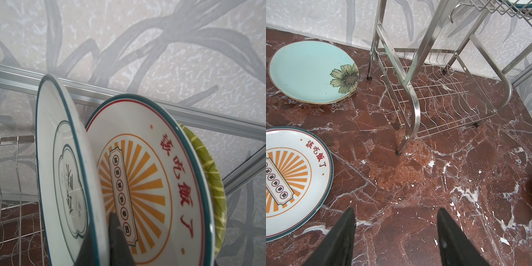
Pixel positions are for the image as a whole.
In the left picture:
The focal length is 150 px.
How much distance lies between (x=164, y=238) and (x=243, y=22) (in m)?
0.339

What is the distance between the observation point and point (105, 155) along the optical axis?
20.3 centimetres

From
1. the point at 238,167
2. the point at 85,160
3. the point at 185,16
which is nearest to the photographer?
the point at 85,160

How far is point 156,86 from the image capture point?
32.9cm

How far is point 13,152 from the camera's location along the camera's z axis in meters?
0.340

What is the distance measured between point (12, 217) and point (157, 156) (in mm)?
484

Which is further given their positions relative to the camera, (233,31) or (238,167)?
(238,167)

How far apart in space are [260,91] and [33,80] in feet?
1.555

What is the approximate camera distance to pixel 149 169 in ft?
0.497

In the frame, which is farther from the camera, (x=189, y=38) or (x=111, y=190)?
(x=189, y=38)

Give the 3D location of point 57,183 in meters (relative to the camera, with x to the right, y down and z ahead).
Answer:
(-0.085, 0.054, 0.155)

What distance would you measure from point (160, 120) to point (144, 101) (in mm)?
24

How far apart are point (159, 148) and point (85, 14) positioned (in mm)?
224

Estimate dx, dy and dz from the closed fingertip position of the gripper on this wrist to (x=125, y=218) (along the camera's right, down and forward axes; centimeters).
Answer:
(1.0, 4.0, 8.0)

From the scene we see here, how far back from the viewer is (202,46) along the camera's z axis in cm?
30.3

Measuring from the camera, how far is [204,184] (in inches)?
3.89

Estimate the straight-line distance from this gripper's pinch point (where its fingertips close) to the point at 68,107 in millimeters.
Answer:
67

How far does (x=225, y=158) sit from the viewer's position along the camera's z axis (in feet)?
1.773

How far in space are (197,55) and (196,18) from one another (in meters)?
0.056

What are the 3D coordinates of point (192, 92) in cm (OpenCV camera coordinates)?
(12.3, -8.2, 36.0)

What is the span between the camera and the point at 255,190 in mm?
554

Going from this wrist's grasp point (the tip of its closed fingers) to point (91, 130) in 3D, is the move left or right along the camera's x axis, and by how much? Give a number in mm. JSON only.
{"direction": "left", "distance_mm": 42}

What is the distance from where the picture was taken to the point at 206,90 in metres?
0.365

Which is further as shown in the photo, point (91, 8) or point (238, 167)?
point (238, 167)

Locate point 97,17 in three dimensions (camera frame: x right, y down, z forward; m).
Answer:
(-0.057, -0.170, 0.229)

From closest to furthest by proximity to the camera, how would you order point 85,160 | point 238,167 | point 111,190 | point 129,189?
point 85,160, point 129,189, point 111,190, point 238,167

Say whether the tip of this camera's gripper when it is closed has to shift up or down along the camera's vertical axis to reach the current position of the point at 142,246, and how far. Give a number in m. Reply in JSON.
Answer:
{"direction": "down", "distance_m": 0.050}
